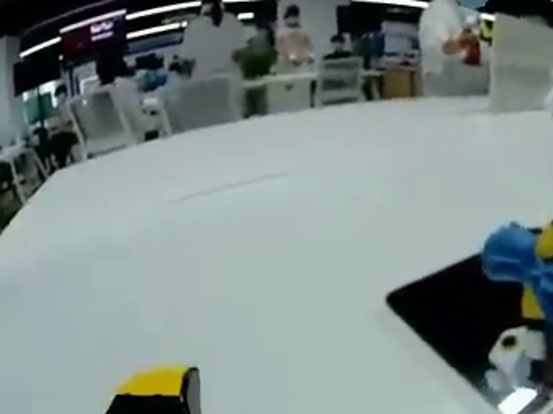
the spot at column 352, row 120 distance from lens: 99.6 centimeters
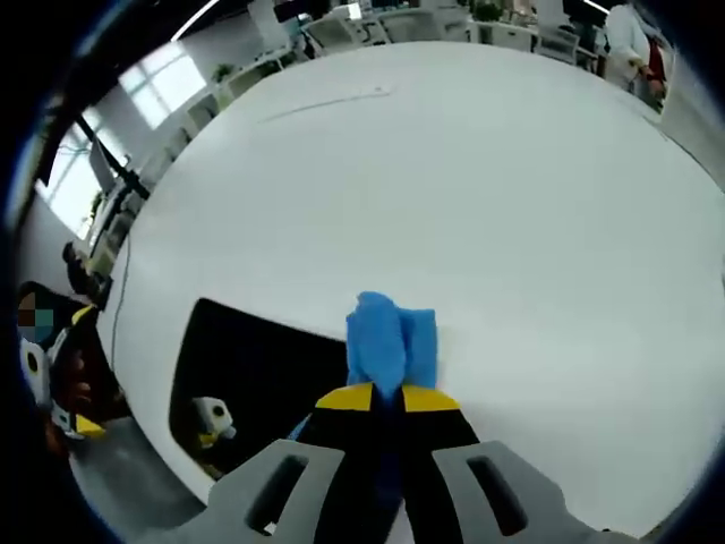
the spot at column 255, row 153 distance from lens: 30.6 centimeters
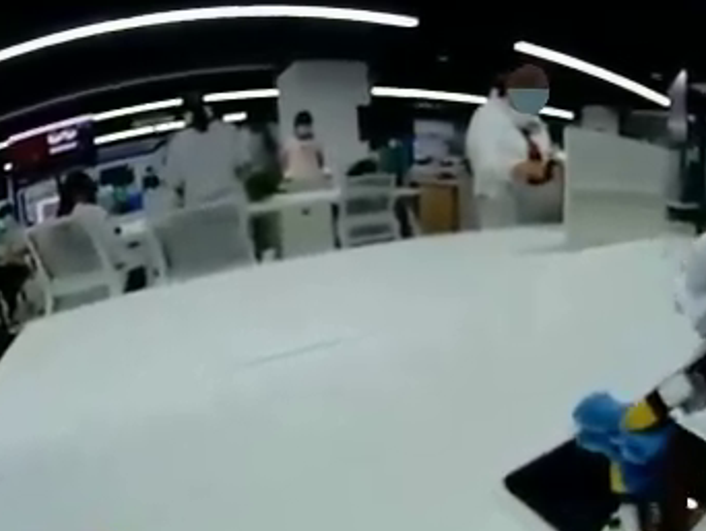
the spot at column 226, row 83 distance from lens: 544.9 centimeters
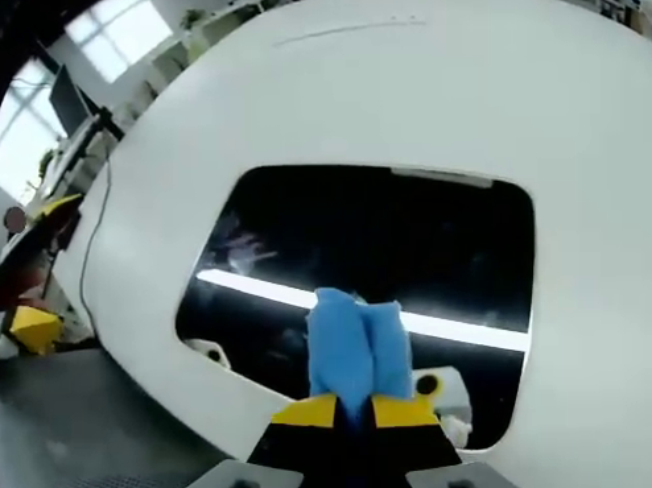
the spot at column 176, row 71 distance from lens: 349.0 centimeters
